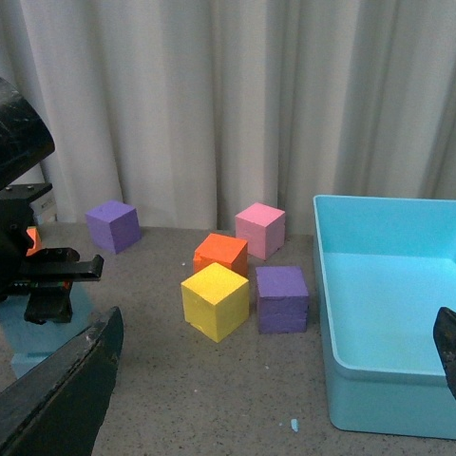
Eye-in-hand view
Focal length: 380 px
Would the gripper still be short of the yellow cube near column 215, row 294 after advancing 0.36 metres in the direction it points? Write 1 for yes and 0 for no. -> 0
In which direction and by how much should the end effector translate sideways to align with the yellow cube near column 215, row 294? -> From here, 0.037 metres left.
